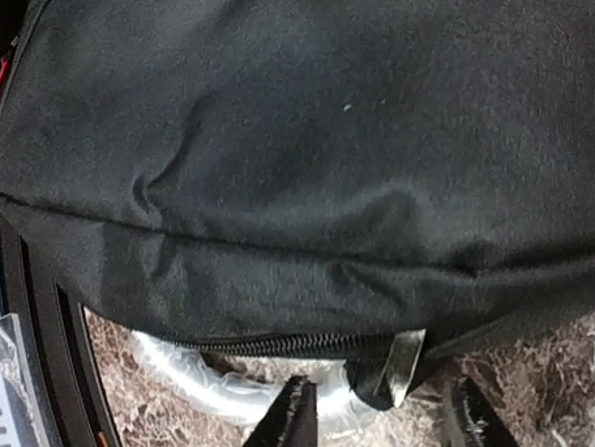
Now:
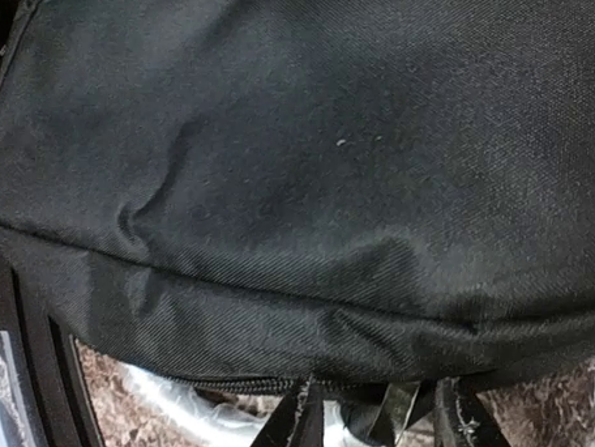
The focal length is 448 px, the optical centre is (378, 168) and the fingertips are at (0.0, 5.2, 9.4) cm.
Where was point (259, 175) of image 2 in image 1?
[269, 141]
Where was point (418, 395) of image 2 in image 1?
[422, 351]
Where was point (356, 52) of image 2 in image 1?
[361, 27]
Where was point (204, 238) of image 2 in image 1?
[216, 201]
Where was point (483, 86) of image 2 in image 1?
[479, 54]
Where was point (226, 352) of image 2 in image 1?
[237, 309]
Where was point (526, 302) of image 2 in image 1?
[522, 247]
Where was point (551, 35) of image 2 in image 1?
[542, 8]
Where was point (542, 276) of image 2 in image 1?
[536, 222]
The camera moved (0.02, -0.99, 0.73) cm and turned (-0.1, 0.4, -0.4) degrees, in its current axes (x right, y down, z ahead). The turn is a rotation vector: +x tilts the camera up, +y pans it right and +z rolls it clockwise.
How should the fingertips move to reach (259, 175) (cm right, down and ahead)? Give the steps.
In image 1: (269, 141)
Lens distortion: small
Without the rotation = (269, 141) rotated by (0.1, -0.4, 0.4) degrees = (266, 139)
Parallax in y = 139 - 175 = -36 px
Pixels from centre = 139 - 168 = -29 px
Depth = (focal length · move down - pixels from centre · move ahead) / parallax = (448 · (-0.99) - (-29) · 0.73) / (-36) = (-443.52 - (-21.17)) / (-36) = -422.35 / (-36) = 11.7 cm
Right of the camera = (x - centre x) · depth / focal length = (259 - 378) · 11.7 / 448 = -3.1 cm
Down from the camera = (y - centre y) · depth / focal length = (175 - 168) · 11.7 / 448 = 0.2 cm
From the fingertips = (right, down, depth) - fingertips = (-3.1, 0.2, 11.7) - (0.0, 5.2, 9.4) = (-3.1, -5.0, 2.3) cm
Between the fingers? no
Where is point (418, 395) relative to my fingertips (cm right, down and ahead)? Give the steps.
In image 1: (422, 351)
Lens distortion: too large to triangulate
Depth by eye ≈ 10.7 cm
Right of the camera ≈ 1.1 cm
Down from the camera ≈ 6.0 cm
From the fingertips = (right, down, depth) - fingertips = (1.1, 6.0, 10.7) - (0.0, 5.2, 9.4) = (1.1, 0.8, 1.3) cm
Between the fingers? maybe
